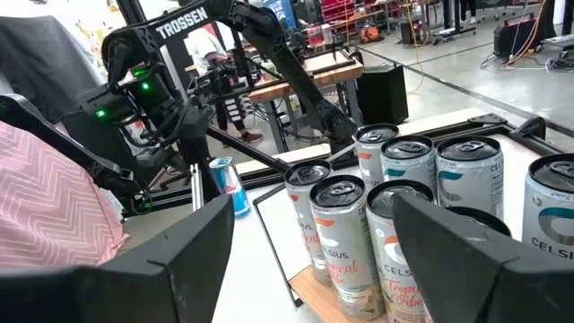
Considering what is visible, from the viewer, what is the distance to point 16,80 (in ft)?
6.68

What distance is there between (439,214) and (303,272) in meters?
0.34

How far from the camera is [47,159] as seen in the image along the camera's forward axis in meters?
1.97

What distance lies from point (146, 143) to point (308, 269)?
1.148ft

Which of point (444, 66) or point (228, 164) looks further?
point (444, 66)

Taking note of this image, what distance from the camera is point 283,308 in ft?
1.32

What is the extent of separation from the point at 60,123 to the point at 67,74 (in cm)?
41.0

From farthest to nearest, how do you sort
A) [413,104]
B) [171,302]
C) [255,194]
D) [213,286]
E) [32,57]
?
[413,104], [32,57], [255,194], [213,286], [171,302]

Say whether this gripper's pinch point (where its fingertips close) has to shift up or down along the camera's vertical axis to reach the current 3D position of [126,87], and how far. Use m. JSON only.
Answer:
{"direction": "up", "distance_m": 0.139}

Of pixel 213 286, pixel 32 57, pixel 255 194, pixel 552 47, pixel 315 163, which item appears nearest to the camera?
pixel 213 286

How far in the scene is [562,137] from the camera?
1867 mm

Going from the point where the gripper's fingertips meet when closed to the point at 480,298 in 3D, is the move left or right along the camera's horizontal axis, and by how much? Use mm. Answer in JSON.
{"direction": "right", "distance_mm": 34}

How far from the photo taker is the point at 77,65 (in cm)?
237.9

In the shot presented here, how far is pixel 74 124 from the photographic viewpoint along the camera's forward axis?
222.2cm

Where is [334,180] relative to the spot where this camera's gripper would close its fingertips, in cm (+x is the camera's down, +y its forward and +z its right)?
(0.3, 18.2, 3.7)

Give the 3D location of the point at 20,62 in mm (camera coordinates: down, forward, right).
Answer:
(-690, 2038, -1888)

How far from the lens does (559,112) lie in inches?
84.11

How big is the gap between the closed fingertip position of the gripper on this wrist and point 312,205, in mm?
165

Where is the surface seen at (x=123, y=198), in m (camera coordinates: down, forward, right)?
(0.106, 0.782, -0.442)

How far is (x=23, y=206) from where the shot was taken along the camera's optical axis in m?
1.67

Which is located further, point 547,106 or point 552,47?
point 552,47

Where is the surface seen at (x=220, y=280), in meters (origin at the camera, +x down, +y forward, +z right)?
(0.037, 0.089, -0.020)

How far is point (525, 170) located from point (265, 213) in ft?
1.64

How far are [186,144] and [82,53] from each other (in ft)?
7.94

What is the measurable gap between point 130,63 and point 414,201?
503 millimetres

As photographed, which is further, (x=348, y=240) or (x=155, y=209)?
(x=155, y=209)

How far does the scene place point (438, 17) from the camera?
4.91 meters
